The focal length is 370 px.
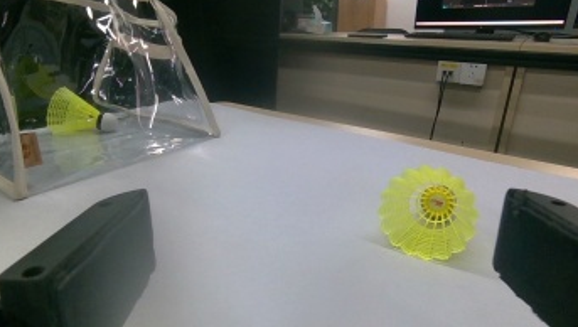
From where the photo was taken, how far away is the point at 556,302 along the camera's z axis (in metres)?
0.07

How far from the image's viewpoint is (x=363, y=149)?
46.4 centimetres

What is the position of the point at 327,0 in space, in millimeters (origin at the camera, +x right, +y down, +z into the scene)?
(231, -965, 2210)

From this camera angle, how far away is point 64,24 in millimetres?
377

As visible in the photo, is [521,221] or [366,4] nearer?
[521,221]

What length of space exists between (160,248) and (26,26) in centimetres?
26.2

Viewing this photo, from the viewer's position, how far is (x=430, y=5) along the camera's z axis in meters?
1.34

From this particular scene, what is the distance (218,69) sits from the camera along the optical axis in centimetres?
121.1

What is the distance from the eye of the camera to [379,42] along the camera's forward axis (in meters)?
1.22

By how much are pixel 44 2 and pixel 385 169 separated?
379 millimetres

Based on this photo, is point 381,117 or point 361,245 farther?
point 381,117

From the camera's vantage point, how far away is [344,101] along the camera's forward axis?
1430 millimetres

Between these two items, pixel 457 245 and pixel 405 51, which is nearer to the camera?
pixel 457 245

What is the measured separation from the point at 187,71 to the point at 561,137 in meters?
1.04

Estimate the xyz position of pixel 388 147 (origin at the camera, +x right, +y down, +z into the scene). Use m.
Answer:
(0.127, -0.020, 0.468)

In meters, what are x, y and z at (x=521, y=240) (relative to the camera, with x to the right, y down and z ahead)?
(0.048, 0.016, 0.075)

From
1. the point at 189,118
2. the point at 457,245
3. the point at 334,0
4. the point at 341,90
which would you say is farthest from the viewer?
the point at 334,0

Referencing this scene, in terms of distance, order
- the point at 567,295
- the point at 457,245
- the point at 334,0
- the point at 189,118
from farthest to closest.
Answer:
1. the point at 334,0
2. the point at 189,118
3. the point at 457,245
4. the point at 567,295

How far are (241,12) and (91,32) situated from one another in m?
0.82

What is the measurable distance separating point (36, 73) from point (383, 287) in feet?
1.24

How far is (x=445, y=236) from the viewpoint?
0.25 metres

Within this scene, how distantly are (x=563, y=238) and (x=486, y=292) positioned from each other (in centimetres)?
18.1

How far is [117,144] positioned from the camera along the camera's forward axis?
436mm
